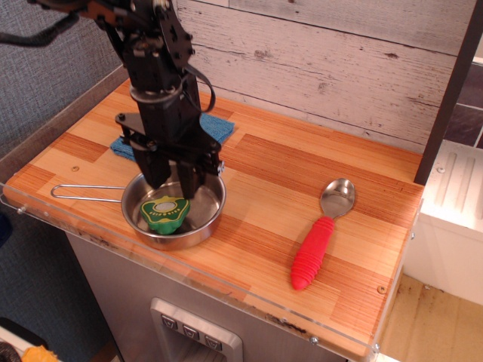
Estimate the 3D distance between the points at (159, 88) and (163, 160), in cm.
10.0
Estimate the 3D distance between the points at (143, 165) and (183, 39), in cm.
12.2
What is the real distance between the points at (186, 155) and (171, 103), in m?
0.047
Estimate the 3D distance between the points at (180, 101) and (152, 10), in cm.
8.5
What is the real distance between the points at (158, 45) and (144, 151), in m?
0.102
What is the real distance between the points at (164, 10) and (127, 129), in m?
0.131
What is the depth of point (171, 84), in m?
0.341
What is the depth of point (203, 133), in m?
0.371
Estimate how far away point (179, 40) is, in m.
0.325
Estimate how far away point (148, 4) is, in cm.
28.1
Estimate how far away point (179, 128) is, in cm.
36.8
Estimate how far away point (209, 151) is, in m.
0.357
